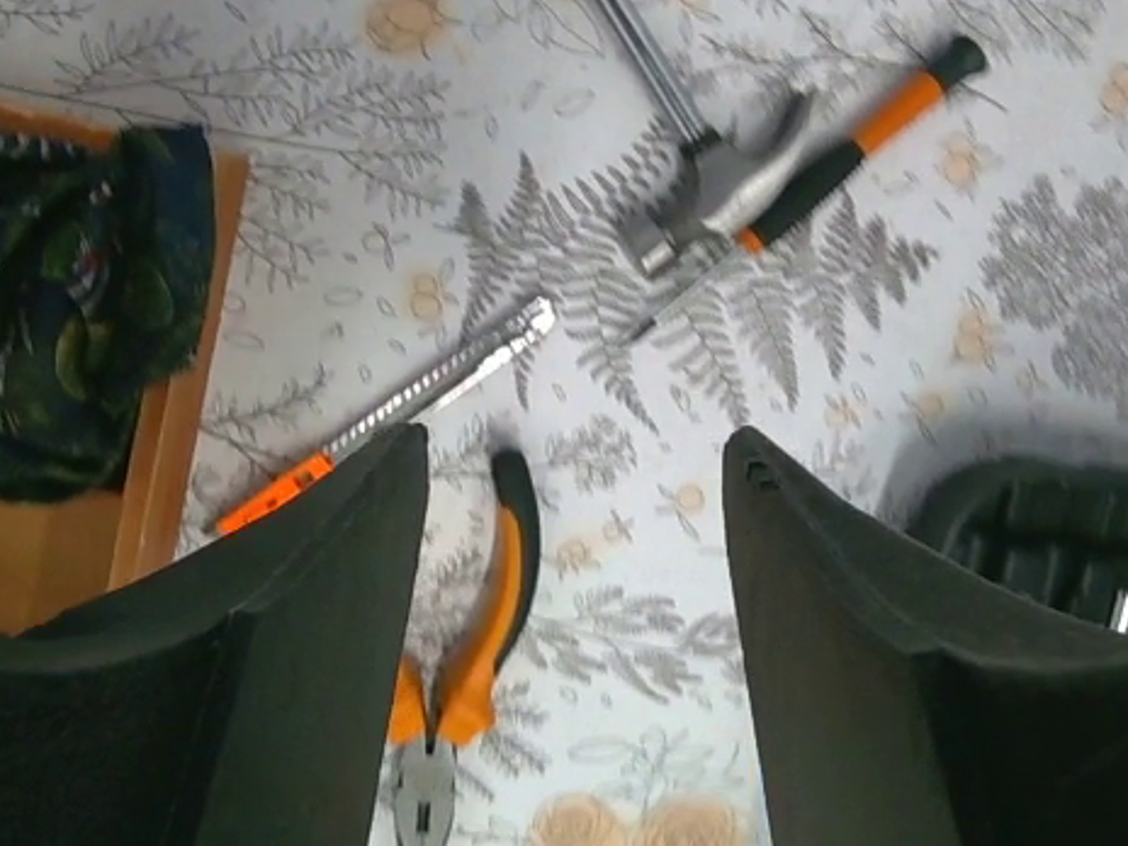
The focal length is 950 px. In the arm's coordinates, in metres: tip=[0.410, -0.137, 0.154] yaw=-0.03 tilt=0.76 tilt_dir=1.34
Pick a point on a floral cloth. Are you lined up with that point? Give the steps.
Floral cloth: pixel (8, 280)
Going straight down, the gripper lands at: (489, 325)
Gap right in the image ≈ -0.109 m
Gap up in the image ≈ 0.021 m
Image right, in the arm's axes = (cos(yaw), sin(yaw)) = (cos(-0.03), sin(-0.03)) = (1.000, -0.030)
Image up, in the arm's axes = (-sin(yaw), cos(yaw)) = (0.030, 1.000)
Move = gap right × image right + gap up × image up = -0.109 × (1.000, -0.030) + 0.021 × (0.030, 1.000) = (-0.108, 0.024) m
Goal = tip + move = (0.410, -0.137) + (-0.108, 0.024) = (0.302, -0.113) m
Length of the move = √((-0.108)² + 0.024²) = 0.111 m
Lined up (within 0.02 m)? 0.111 ≥ 0.02, so no
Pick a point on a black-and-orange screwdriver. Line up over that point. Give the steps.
Black-and-orange screwdriver: pixel (959, 61)
Going straight down, the gripper lands at: (489, 325)
Gap right in the image ≈ 0.145 m
Gap up in the image ≈ 0.081 m
Image right, in the arm's axes = (cos(yaw), sin(yaw)) = (cos(-0.03), sin(-0.03)) = (1.000, -0.030)
Image up, in the arm's axes = (-sin(yaw), cos(yaw)) = (0.030, 1.000)
Move = gap right × image right + gap up × image up = 0.145 × (1.000, -0.030) + 0.081 × (0.030, 1.000) = (0.147, 0.077) m
Goal = tip + move = (0.410, -0.137) + (0.147, 0.077) = (0.557, -0.060) m
Length of the move = √(0.147² + 0.077²) = 0.166 m
Lined up before the move (within 0.02 m)? 0.166 ≥ 0.02, so no
